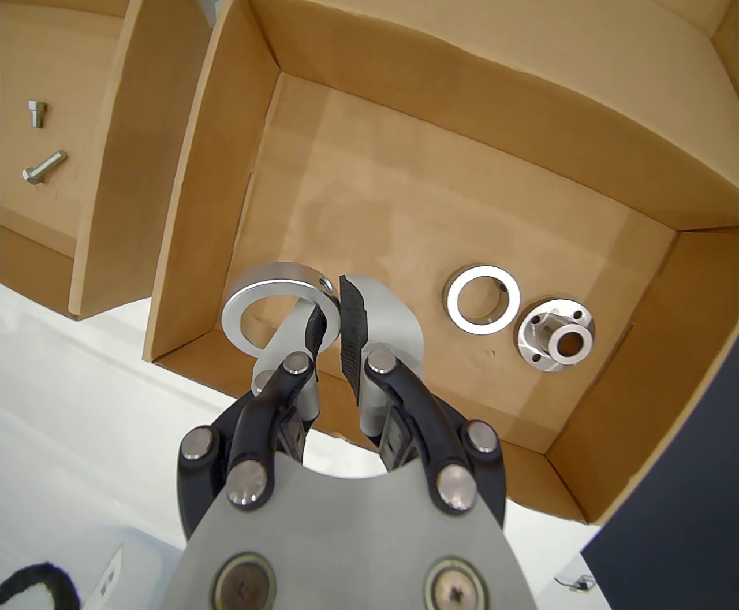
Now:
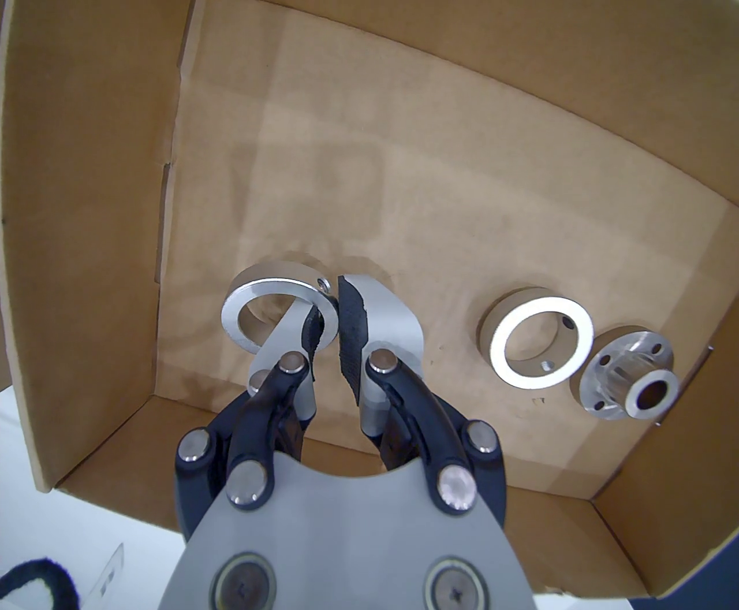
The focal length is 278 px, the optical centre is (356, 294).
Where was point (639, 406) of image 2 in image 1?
[561, 353]
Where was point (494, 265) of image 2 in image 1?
[452, 246]
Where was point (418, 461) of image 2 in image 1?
on the gripper
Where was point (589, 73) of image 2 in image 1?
[503, 127]
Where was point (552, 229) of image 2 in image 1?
[491, 224]
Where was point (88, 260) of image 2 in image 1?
[204, 220]
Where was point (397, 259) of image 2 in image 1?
[388, 239]
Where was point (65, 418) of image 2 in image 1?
[170, 316]
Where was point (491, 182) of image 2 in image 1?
[449, 192]
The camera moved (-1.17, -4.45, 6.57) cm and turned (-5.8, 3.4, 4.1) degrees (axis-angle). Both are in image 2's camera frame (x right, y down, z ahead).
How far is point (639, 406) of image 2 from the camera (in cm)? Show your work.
In image 1: (561, 353)
Lens distortion: too large to triangulate
Depth by eye: about 12.4 cm
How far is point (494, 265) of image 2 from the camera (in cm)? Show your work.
In image 1: (452, 246)
Lens distortion: small
Without the rotation = (452, 246) rotated by (5.8, -3.4, -4.1) degrees = (431, 211)
Parallax in x = 431 - 494 = -63 px
Pixels from centre = 431 - 356 = 75 px
Depth = (focal length * move right - pixels from centre * move ahead) / parallax = (278 * (-1.17) - 75 * 6.57) / (-63) = (-325.26 - 492.75) / (-63) = -818.01 / (-63) = 13.0 cm
